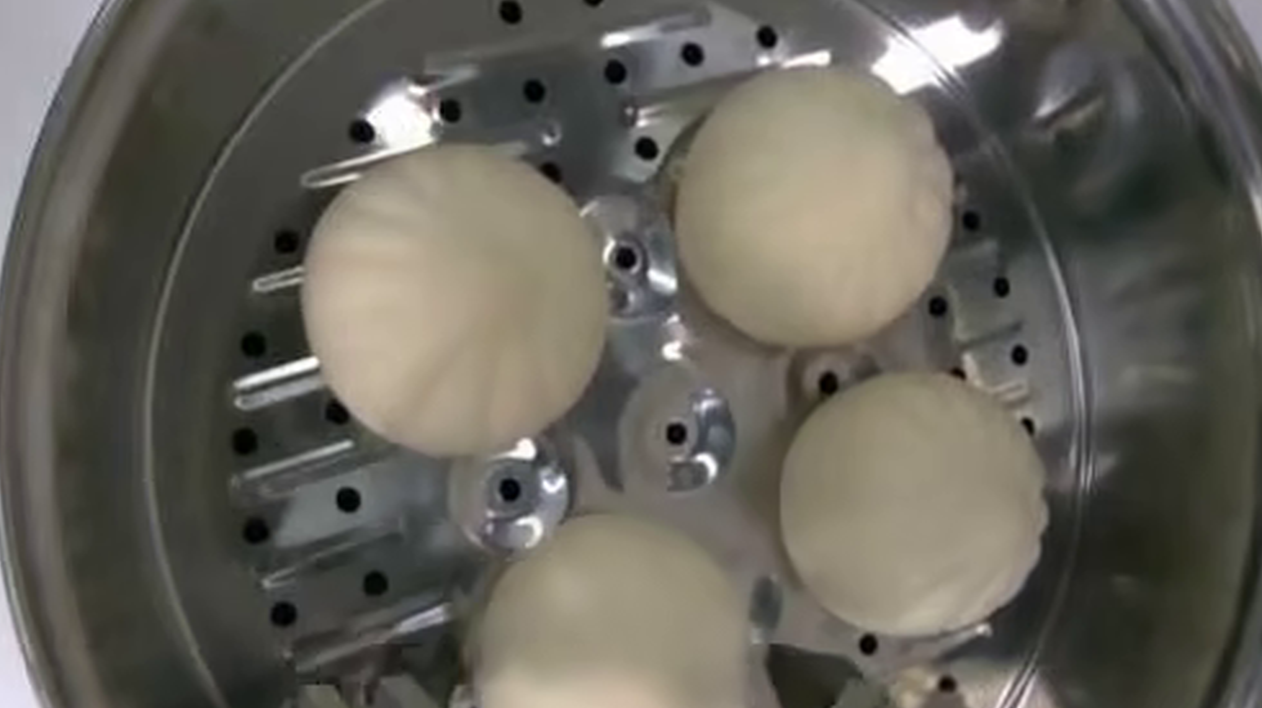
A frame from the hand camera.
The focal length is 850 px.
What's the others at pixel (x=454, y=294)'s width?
6.9 centimeters.
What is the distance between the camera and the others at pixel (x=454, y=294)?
18.0 centimeters.
